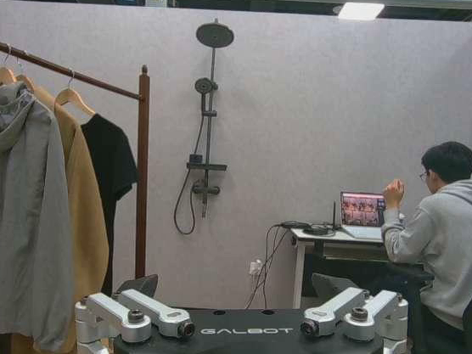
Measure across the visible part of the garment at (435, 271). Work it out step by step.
True span ≈ 49.0 cm
Edges: (435, 193), (435, 314)
Span in pixels = 314 - 193 = 121 px
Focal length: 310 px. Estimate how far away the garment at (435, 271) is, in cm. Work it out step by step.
Distance = focal length × true span / span in pixels = 310 × 49.0 / 121 = 125.5 cm
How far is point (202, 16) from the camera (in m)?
2.020
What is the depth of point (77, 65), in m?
2.068
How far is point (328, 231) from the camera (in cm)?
181.5
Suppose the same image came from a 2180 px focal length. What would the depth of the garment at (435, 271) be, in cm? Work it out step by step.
Distance = focal length × true span / span in pixels = 2180 × 49.0 / 121 = 882.8 cm
